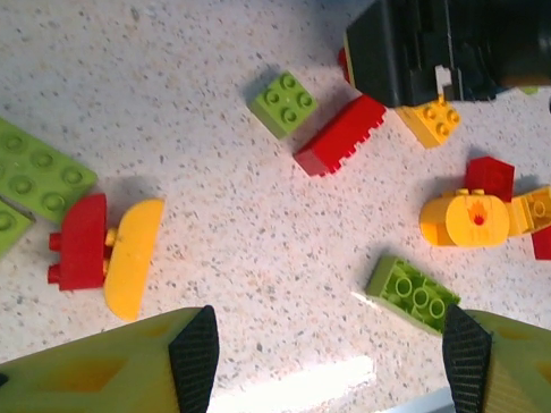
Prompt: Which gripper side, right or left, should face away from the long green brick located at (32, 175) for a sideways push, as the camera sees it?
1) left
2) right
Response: 2

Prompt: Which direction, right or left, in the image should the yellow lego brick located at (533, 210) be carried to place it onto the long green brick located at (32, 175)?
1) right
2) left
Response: 2

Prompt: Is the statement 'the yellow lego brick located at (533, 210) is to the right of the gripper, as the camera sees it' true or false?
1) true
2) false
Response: 1

